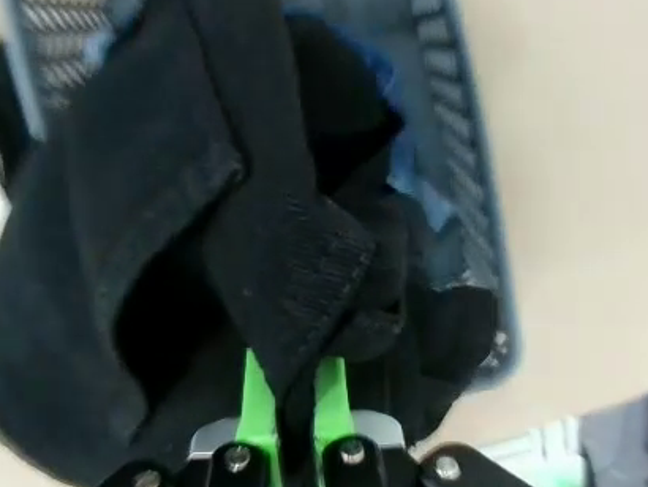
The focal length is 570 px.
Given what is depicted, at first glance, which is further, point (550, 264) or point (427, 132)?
point (550, 264)

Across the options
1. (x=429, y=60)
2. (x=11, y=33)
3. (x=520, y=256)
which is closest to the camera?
(x=11, y=33)

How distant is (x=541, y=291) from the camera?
1.409 feet

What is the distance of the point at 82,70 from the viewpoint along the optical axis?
32.0cm

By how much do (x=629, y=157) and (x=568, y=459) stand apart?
0.45 metres

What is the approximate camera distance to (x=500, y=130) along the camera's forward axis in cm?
38.8

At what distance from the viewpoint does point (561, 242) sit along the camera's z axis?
414 mm

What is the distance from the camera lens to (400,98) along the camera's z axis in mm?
380

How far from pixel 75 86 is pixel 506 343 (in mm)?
292

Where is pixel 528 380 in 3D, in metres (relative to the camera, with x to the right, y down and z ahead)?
(0.174, 0.116, 0.459)

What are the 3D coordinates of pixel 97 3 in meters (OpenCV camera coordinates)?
(-0.153, -0.161, 0.345)

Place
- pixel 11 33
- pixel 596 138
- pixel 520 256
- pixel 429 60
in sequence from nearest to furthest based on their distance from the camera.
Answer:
pixel 11 33
pixel 429 60
pixel 596 138
pixel 520 256

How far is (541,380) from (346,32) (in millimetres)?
322

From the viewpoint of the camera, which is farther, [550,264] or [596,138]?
[550,264]

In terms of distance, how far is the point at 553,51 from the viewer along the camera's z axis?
365 mm

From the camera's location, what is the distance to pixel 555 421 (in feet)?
1.55

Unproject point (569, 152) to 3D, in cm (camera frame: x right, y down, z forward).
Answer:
(17.9, -6.6, 39.0)

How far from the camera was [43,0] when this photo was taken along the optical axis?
28.0 centimetres

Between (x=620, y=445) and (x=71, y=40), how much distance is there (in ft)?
5.94

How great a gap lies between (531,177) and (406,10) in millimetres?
149

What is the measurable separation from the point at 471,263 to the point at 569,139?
11.6 centimetres

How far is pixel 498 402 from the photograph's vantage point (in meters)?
0.47
